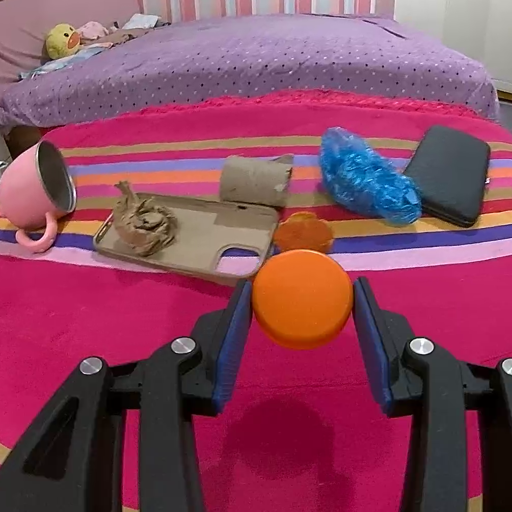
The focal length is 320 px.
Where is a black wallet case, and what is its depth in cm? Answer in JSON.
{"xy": [447, 167], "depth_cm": 28.2}
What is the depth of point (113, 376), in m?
0.064
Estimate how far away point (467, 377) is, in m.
0.065
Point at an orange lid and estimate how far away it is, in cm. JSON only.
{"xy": [302, 291], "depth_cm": 11.5}
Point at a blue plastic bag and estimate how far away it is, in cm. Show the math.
Position in the image: (358, 179)
Endpoints: (321, 146), (413, 222)
Apparent size = √((413 − 321)² + (222 − 146)²) = 119 px
Physical size ≈ 9.7 cm
Depth = focal length × physical size ÷ apparent size = 320 × 9.7 ÷ 119 = 26.1 cm
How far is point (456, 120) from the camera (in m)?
0.377
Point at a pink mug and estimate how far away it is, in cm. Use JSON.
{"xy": [36, 188], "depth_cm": 20.2}
